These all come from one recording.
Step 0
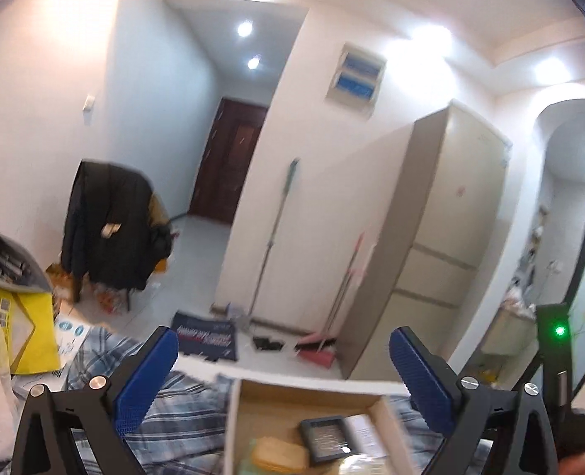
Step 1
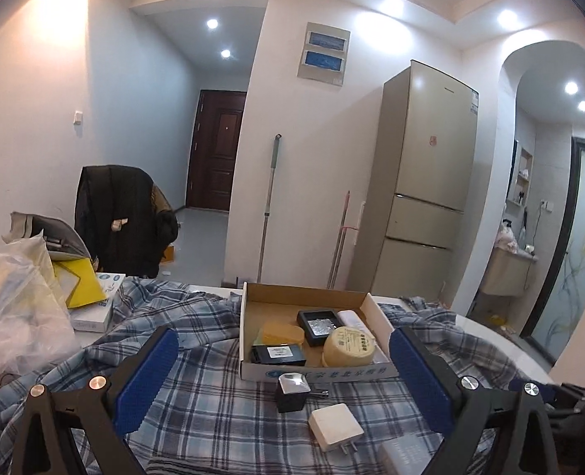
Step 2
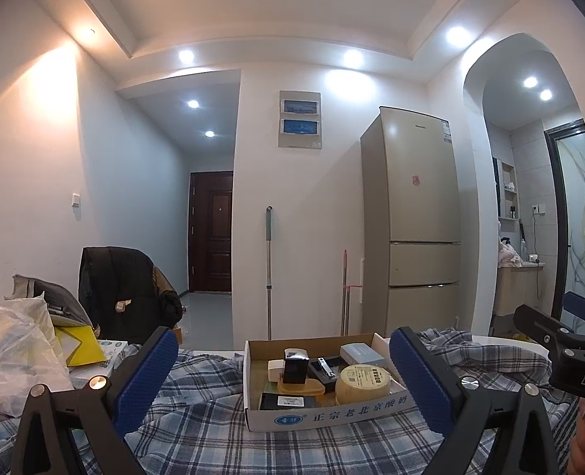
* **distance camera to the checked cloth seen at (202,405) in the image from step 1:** 0.23 metres
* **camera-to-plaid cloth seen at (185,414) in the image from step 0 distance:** 0.23 metres
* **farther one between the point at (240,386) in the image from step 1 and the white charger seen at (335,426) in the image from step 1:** the point at (240,386) in the image from step 1
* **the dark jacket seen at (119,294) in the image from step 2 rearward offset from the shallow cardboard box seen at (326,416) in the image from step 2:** 0.93 metres
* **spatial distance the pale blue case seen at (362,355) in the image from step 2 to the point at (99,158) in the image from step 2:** 2.39 metres
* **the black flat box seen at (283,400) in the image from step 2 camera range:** 0.25 metres
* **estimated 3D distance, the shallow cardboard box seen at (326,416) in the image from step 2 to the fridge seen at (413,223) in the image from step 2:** 1.29 metres
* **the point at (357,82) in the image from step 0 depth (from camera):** 1.43 metres
